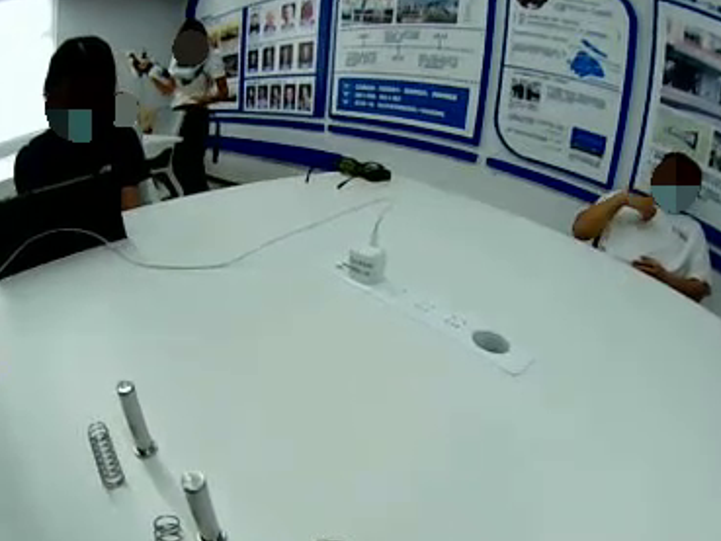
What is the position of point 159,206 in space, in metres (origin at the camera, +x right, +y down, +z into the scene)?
(-0.395, -0.145, 0.751)

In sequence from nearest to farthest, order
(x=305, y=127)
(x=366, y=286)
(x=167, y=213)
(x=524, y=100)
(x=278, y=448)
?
(x=278, y=448)
(x=366, y=286)
(x=167, y=213)
(x=524, y=100)
(x=305, y=127)

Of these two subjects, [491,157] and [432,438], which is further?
[491,157]

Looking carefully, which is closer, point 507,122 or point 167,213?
point 167,213

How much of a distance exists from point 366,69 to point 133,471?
278.0 centimetres

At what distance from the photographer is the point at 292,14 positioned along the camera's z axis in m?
2.846

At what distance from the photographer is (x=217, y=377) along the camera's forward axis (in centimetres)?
30.7

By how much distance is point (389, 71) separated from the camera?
2.425m

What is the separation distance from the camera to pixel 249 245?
57.4cm

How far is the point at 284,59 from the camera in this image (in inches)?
120.39

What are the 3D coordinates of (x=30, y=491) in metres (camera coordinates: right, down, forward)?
(-0.217, 0.131, 0.174)

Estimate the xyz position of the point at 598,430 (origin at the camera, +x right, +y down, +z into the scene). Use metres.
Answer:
(0.209, 0.125, 0.291)

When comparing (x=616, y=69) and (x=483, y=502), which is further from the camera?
(x=616, y=69)

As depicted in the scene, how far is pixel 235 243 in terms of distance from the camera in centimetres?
57.5

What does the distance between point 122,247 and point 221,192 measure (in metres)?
0.336

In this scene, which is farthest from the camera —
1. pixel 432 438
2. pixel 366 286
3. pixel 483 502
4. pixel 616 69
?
pixel 616 69

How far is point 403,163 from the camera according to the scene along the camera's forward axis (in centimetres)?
258.5

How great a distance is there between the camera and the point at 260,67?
10.744 feet

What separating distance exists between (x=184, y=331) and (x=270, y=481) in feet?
0.641

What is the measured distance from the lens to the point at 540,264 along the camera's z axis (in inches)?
25.37

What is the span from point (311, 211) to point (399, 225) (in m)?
0.160

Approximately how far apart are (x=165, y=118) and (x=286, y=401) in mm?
2637

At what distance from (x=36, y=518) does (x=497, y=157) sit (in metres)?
2.317
